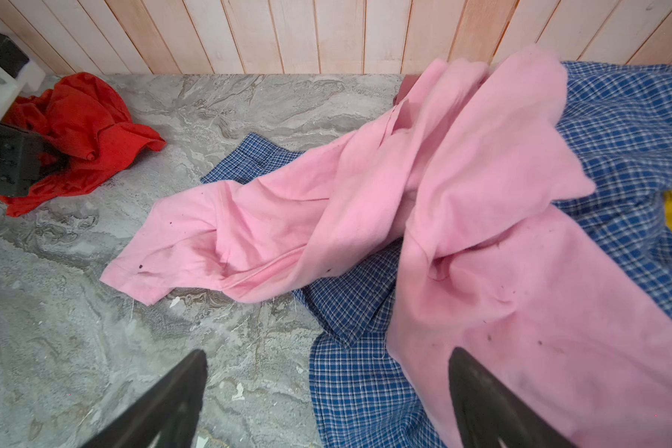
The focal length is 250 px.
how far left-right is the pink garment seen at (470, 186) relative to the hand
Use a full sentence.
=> The TCP must translate sideways to align with the pink garment seen at (470, 186), by 3.0 inches to the right.
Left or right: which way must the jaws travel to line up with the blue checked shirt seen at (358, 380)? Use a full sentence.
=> The lateral correction needed for the blue checked shirt seen at (358, 380) is to the right.
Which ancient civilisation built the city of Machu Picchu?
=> The Inca civilisation
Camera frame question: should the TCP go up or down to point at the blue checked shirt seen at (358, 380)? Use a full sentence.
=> To point right at the blue checked shirt seen at (358, 380), the image-frame shift for the gripper is down.
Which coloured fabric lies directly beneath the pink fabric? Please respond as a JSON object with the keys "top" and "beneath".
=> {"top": "pink fabric", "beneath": "blue fabric"}
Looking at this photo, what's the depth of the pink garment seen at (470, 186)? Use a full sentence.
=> The scene depth at the pink garment seen at (470, 186) is 5.3 inches.
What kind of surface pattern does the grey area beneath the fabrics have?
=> Marbled, with swirling veins
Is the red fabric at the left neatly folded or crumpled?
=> Crumpled
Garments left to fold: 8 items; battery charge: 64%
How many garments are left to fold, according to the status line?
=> There are 8 items left to fold.
